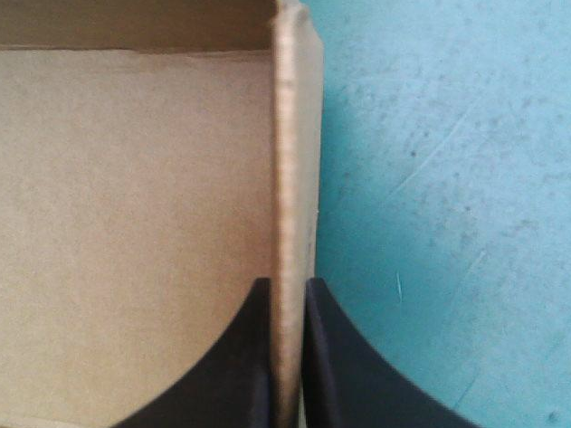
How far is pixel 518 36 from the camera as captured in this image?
0.570 feet

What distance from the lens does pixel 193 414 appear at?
2.51 inches

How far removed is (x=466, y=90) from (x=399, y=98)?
26 mm

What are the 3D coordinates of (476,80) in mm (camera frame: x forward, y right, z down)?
(178, 76, -53)

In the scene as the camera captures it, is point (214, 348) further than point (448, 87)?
No

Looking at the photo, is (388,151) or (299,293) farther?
(388,151)

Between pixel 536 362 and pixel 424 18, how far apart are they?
14.3 centimetres

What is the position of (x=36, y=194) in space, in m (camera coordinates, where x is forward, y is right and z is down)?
(0.196, -0.108, -0.009)

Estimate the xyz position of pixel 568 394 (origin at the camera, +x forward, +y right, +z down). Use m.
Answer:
(0.177, 0.109, 0.069)

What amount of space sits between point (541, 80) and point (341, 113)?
0.077 m

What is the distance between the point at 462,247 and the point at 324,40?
10.4cm

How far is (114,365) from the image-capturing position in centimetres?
20.3

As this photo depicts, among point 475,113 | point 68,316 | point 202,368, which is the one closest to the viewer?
point 202,368

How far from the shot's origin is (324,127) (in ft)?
0.628

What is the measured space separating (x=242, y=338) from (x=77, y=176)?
0.136m

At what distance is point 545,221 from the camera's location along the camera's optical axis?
6.92 inches

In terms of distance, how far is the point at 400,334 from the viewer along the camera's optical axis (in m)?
0.190

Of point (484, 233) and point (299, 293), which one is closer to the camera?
point (299, 293)

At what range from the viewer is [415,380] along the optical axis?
0.621 feet

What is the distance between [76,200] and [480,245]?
169 millimetres

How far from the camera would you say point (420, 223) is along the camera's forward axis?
0.185m

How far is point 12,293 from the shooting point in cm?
20.6

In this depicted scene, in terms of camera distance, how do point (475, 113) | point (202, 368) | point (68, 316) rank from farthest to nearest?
point (68, 316), point (475, 113), point (202, 368)
